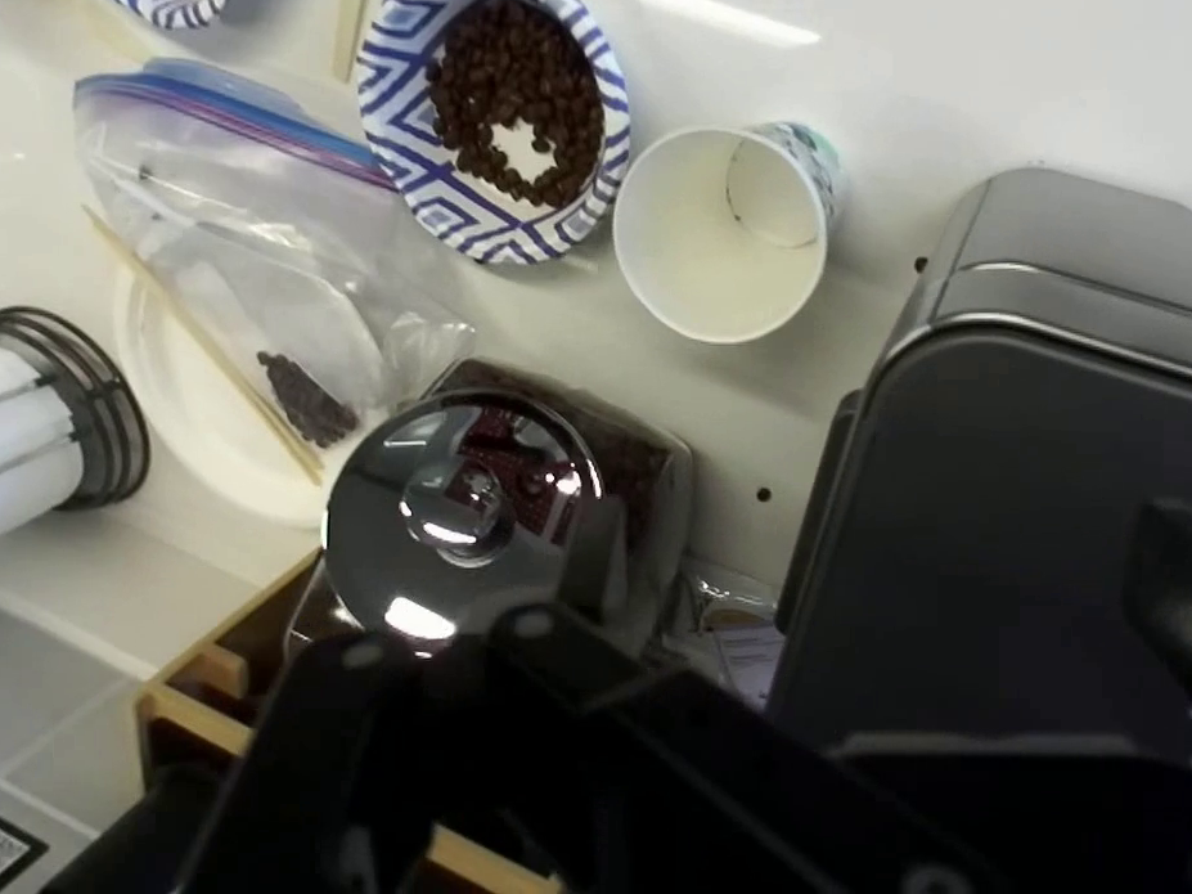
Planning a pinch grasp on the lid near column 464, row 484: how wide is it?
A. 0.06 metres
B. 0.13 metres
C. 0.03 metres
B. 0.13 metres
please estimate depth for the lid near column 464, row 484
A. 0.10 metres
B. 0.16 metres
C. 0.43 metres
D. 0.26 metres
C. 0.43 metres
